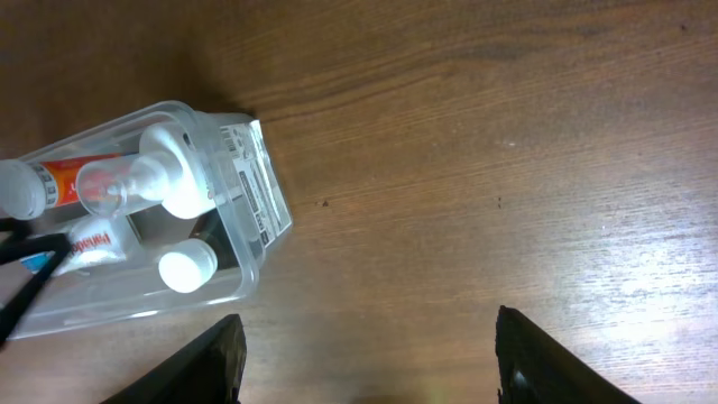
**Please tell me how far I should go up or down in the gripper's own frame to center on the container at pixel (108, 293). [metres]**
0.191 m down

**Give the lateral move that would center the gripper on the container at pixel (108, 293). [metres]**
0.279 m left

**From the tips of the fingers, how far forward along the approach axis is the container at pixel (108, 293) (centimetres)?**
about 25.1 cm

